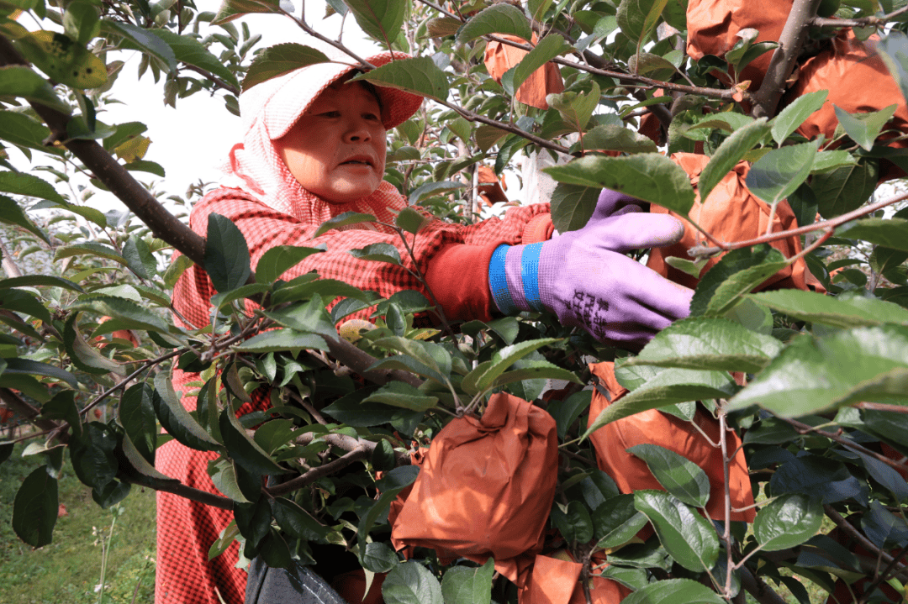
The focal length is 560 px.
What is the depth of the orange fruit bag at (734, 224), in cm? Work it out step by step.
Edge pixels: (646, 263), (805, 263)
Physical span ~ 18.2 cm
Span in pixels = 805 - 646 = 159 px
Depth = focal length * physical span / span in pixels = 560 * 18.2 / 159 = 64.1 cm
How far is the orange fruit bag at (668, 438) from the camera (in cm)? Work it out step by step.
Edge pixels: (589, 415), (754, 500)
Physical span ~ 20.4 cm
Span in pixels = sqrt((754 - 589)**2 + (500 - 415)**2) = 186 px
Depth = focal length * physical span / span in pixels = 560 * 20.4 / 186 = 61.4 cm
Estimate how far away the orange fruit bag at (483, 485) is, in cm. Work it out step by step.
Edge pixels: (506, 393), (459, 556)
Physical span ~ 17.3 cm
Span in pixels = sqrt((506 - 459)**2 + (556 - 393)**2) = 170 px
Depth = focal length * physical span / span in pixels = 560 * 17.3 / 170 = 57.0 cm
